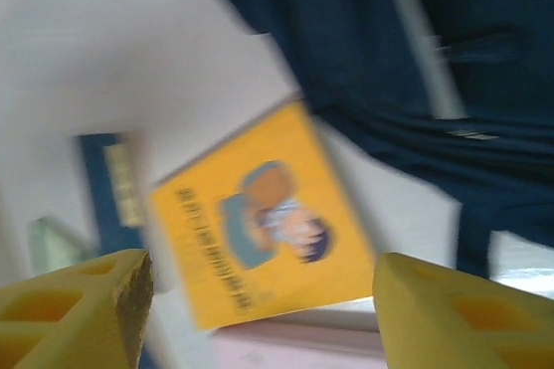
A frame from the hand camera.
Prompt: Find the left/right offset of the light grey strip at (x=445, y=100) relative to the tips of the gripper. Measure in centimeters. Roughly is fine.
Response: Right by 8 cm.

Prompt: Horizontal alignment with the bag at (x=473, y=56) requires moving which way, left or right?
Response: Right.

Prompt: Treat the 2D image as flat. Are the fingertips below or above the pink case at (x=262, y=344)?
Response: Above.

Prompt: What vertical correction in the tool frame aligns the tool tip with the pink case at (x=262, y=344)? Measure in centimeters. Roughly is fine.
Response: Down by 23 cm.

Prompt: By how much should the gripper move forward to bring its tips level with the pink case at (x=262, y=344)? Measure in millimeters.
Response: 137 mm.

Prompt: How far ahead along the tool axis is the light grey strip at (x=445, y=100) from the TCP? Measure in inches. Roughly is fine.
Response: 4 in.

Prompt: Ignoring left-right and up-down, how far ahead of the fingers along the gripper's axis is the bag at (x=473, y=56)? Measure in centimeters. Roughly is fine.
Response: 10 cm.

